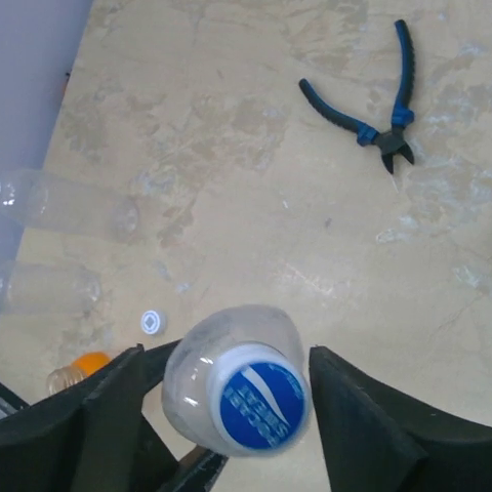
How far does the hand need to go straight ahead to be even with the loose whitish cap located at (150, 322)?
~268 mm
Robot, how far are your fingertips from the blue cap located at (260, 406)?
~24 mm
Does the end effector need a leftward or rightward shift to align with the loose whitish cap located at (150, 322)?
left
